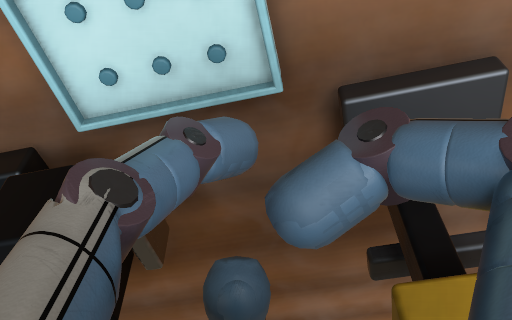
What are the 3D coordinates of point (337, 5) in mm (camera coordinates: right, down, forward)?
(28, -53, 147)

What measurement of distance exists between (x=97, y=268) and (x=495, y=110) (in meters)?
0.154

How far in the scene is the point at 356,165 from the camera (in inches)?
3.53

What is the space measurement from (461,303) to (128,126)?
137 millimetres

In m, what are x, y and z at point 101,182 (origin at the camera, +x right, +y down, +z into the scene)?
(-0.029, 0.004, 0.080)

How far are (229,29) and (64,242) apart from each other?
96 millimetres

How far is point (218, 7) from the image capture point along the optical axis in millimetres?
137

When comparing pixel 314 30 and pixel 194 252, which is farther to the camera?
pixel 194 252

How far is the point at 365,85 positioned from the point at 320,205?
0.287ft

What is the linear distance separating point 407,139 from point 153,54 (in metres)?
0.096

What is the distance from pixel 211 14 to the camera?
139 mm

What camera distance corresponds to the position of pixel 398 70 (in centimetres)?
16.4

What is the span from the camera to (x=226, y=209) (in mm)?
214

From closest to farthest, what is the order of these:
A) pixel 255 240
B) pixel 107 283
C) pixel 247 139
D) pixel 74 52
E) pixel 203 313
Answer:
pixel 107 283 → pixel 247 139 → pixel 74 52 → pixel 255 240 → pixel 203 313

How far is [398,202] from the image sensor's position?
0.315ft

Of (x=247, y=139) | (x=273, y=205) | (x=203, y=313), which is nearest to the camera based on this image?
(x=273, y=205)

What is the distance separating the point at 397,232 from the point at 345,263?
0.098 metres

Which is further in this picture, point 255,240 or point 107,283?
point 255,240

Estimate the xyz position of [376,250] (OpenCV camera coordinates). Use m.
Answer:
(0.046, 0.035, 0.164)

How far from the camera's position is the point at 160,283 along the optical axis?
0.256 metres

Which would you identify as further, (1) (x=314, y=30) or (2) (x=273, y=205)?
(1) (x=314, y=30)

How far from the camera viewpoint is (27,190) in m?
0.160

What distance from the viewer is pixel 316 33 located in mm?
153
